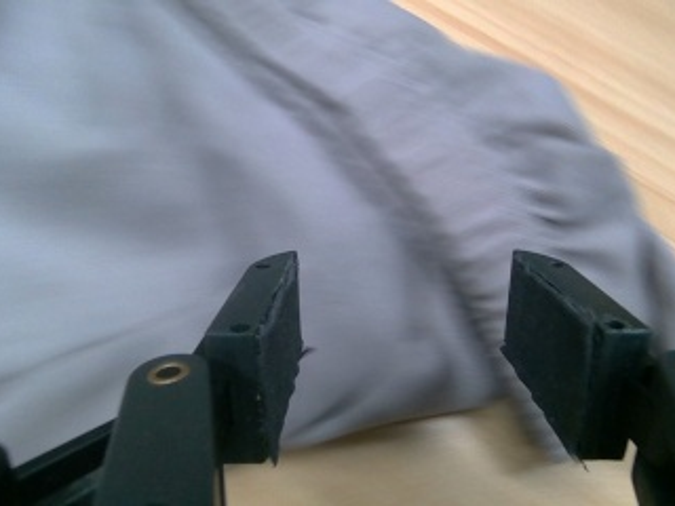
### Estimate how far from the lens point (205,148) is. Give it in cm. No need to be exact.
16

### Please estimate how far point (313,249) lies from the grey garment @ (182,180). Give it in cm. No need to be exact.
5

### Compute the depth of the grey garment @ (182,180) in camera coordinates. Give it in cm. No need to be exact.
15

